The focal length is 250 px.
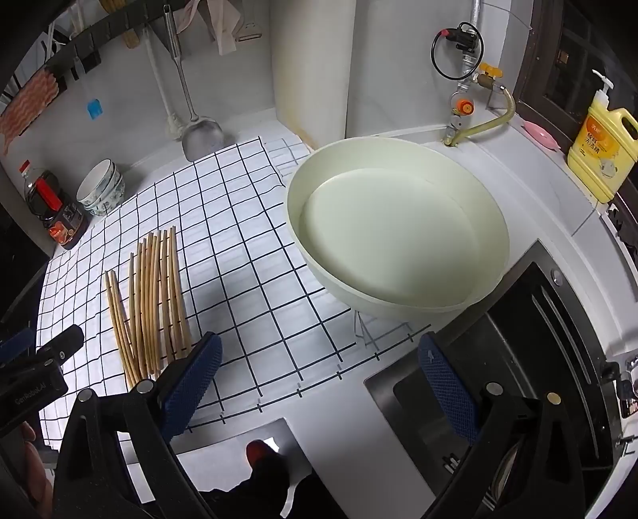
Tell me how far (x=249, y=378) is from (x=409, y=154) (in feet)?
1.308

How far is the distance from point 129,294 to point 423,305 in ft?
1.378

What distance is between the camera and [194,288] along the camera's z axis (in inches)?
12.05

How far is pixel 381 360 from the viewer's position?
0.843 ft

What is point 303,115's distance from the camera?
1.371 ft

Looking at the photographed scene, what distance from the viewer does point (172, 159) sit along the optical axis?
1.564 feet

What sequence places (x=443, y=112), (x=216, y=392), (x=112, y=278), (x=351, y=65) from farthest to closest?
(x=443, y=112)
(x=112, y=278)
(x=351, y=65)
(x=216, y=392)

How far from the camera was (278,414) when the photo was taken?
229 mm

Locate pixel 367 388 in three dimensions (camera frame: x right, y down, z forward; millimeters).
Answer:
(51, 127, 242)

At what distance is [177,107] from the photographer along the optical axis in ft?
1.264

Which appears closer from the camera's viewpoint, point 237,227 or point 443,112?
point 237,227

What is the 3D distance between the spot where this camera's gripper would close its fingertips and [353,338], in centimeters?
15.0

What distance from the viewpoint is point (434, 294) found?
26.9 centimetres

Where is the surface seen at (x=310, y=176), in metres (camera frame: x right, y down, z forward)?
(-0.013, -0.136, 0.332)

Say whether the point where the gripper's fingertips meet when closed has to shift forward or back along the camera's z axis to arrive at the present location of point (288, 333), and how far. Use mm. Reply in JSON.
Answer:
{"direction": "forward", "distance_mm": 144}

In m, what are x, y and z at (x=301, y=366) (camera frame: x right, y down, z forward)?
(-0.021, 0.103, 0.253)

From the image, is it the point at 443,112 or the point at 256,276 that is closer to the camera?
the point at 256,276

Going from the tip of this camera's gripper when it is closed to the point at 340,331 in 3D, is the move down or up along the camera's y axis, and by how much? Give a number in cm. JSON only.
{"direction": "down", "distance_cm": 3.2}

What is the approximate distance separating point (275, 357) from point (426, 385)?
0.175m

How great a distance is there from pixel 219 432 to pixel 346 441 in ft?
0.460

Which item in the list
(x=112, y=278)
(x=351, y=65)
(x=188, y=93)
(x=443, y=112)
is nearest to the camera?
(x=351, y=65)

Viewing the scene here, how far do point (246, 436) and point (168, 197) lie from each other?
43.0 cm

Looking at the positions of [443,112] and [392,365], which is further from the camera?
[443,112]

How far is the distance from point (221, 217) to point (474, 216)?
1.314ft

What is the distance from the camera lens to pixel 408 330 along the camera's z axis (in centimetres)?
27.2

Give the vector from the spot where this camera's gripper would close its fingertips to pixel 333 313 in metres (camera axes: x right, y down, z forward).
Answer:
(0.015, 0.012, 0.156)

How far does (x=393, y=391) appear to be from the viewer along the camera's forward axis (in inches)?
9.42
